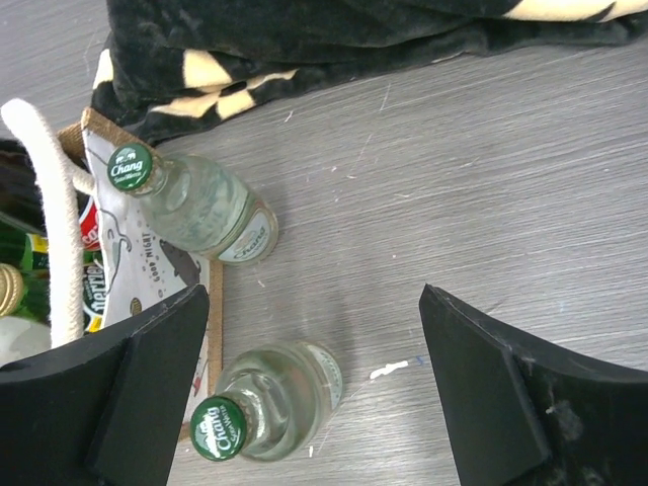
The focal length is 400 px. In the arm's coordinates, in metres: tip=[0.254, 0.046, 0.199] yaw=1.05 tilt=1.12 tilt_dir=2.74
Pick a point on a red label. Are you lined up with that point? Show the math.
Red label: pixel (88, 222)
Going straight down, the gripper lands at: (370, 319)
Offset right in the image ≈ -0.154 m
Offset up in the image ≈ 0.053 m
Image right, in the arm's axes = (cos(yaw), sin(yaw)) = (cos(1.05), sin(1.05)) = (0.498, 0.867)
Image up, in the arm's axes = (-sin(yaw), cos(yaw)) = (-0.867, 0.498)
Move = offset right × image right + offset up × image up = -0.154 × (0.498, 0.867) + 0.053 × (-0.867, 0.498) = (-0.123, -0.107) m
Goal = tip + move = (0.254, 0.046) + (-0.123, -0.107) = (0.131, -0.061) m
Length of the move = √((-0.123)² + (-0.107)²) = 0.163 m
Lined up (within 0.02 m)? 0.163 ≥ 0.02, so no
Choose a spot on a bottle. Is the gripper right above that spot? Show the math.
Bottle: pixel (279, 390)
Going straight down, the gripper lands at: (370, 319)
Offset right in the image ≈ -0.033 m
Offset up in the image ≈ -0.042 m
Image right, in the arm's axes = (cos(yaw), sin(yaw)) = (cos(1.05), sin(1.05)) = (0.498, 0.867)
Image up, in the arm's axes = (-sin(yaw), cos(yaw)) = (-0.867, 0.498)
Move = offset right × image right + offset up × image up = -0.033 × (0.498, 0.867) + (-0.042) × (-0.867, 0.498) = (0.020, -0.050) m
Goal = tip + move = (0.254, 0.046) + (0.020, -0.050) = (0.274, -0.004) m
Length of the move = √(0.020² + (-0.050)²) = 0.054 m
Lined up (within 0.02 m)? 0.054 ≥ 0.02, so no
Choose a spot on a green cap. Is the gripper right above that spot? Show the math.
Green cap: pixel (217, 425)
Going straight down, the gripper lands at: (370, 319)
Offset right in the image ≈ -0.047 m
Offset up in the image ≈ -0.052 m
Image right, in the arm's axes = (cos(yaw), sin(yaw)) = (cos(1.05), sin(1.05)) = (0.498, 0.867)
Image up, in the arm's axes = (-sin(yaw), cos(yaw)) = (-0.867, 0.498)
Move = offset right × image right + offset up × image up = -0.047 × (0.498, 0.867) + (-0.052) × (-0.867, 0.498) = (0.022, -0.067) m
Goal = tip + move = (0.254, 0.046) + (0.022, -0.067) = (0.276, -0.021) m
Length of the move = √(0.022² + (-0.067)²) = 0.071 m
Lined up (within 0.02 m)? 0.071 ≥ 0.02, so no
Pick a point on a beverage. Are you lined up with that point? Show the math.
Beverage: pixel (21, 212)
Going straight down, the gripper lands at: (370, 319)
Offset right in the image ≈ -0.170 m
Offset up in the image ≈ 0.051 m
Image right, in the arm's axes = (cos(yaw), sin(yaw)) = (cos(1.05), sin(1.05)) = (0.498, 0.867)
Image up, in the arm's axes = (-sin(yaw), cos(yaw)) = (-0.867, 0.498)
Move = offset right × image right + offset up × image up = -0.170 × (0.498, 0.867) + 0.051 × (-0.867, 0.498) = (-0.129, -0.122) m
Goal = tip + move = (0.254, 0.046) + (-0.129, -0.122) = (0.125, -0.076) m
Length of the move = √((-0.129)² + (-0.122)²) = 0.178 m
Lined up (within 0.02 m)? 0.178 ≥ 0.02, so no
